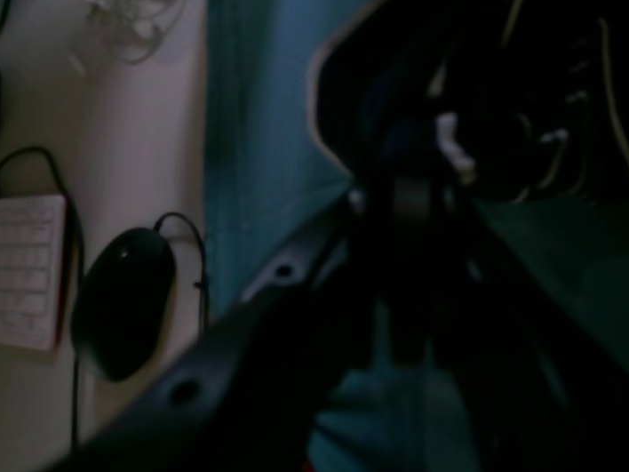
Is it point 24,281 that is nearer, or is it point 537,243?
point 537,243

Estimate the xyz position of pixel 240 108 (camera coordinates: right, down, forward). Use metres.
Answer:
(-0.048, -0.087, 0.346)

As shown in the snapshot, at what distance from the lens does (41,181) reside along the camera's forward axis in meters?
0.495

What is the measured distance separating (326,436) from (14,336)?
1.044 feet

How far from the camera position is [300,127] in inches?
12.27

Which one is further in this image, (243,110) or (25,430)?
(25,430)

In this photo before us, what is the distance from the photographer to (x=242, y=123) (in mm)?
342

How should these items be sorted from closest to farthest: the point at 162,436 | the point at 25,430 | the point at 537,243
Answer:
the point at 162,436 < the point at 537,243 < the point at 25,430

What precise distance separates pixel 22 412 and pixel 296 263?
44.5 centimetres

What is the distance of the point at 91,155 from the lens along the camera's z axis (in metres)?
0.453

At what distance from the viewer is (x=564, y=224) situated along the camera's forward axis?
0.676ft

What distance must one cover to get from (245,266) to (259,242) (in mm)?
17

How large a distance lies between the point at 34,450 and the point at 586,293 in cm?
43.0

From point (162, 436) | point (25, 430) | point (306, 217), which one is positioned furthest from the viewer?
point (25, 430)

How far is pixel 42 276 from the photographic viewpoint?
0.430 m

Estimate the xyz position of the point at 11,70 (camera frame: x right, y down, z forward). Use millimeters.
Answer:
(-314, -175, 578)

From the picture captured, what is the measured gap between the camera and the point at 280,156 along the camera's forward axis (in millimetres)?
316

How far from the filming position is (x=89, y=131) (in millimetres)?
462

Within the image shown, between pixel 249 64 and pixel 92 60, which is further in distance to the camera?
pixel 92 60

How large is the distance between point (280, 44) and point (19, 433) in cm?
37.6

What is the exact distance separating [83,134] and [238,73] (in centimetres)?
18.6

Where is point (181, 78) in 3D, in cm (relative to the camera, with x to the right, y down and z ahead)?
(-9.9, -12.1, 39.7)

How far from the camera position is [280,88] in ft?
1.077
